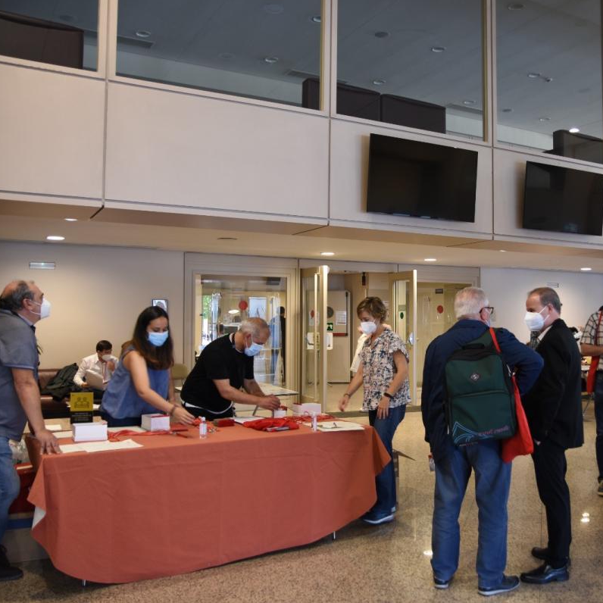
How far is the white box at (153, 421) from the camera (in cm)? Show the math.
Edges: (141, 423), (170, 422)
Physical span ≈ 18.3 cm
Apparent span = sqrt((170 - 141)^2 + (423 - 422)^2) = 29 px
Focal length ≈ 660 px
Depth = focal length * physical span / apparent span = 660 * 18.3 / 29 = 416.5 cm
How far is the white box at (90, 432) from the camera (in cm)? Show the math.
Edges: (72, 433), (107, 431)
Physical span ≈ 20.5 cm
Apparent span = sqrt((107 - 72)^2 + (433 - 431)^2) = 35 px
Depth = focal length * physical span / apparent span = 660 * 20.5 / 35 = 386.6 cm
